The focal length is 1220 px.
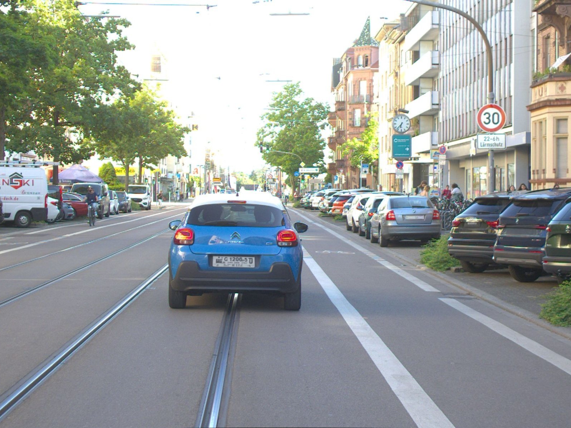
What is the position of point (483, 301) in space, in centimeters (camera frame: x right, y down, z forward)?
(303, 133, 1881)

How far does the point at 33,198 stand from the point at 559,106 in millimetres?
20867

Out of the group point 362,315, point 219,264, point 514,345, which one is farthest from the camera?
point 362,315

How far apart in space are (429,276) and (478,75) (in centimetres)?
5064

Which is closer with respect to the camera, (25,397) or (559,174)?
(25,397)

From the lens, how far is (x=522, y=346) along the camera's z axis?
1297 cm

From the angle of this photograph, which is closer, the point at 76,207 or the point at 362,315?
the point at 362,315

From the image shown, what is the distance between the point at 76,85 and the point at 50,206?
614cm

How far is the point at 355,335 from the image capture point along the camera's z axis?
13310 millimetres

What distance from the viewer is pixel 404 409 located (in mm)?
8792

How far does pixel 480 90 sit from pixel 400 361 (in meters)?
61.6

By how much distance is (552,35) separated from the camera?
5314 cm

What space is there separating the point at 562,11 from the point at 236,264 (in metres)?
37.5

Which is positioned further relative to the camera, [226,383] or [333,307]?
[333,307]

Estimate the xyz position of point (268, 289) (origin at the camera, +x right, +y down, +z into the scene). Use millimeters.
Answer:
(-203, 905, 14762)

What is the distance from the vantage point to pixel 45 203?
48.9m

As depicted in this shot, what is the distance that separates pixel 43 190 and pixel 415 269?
26279mm

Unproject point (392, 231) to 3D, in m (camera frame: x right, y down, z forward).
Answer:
(3.05, 0.50, 34.98)

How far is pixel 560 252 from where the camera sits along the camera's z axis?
18253 mm

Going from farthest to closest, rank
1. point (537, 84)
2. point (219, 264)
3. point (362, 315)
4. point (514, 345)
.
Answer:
point (537, 84) > point (362, 315) > point (219, 264) > point (514, 345)

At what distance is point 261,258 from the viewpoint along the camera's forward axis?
14.8 meters

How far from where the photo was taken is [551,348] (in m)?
12.9

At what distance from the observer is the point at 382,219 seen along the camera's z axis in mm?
37638
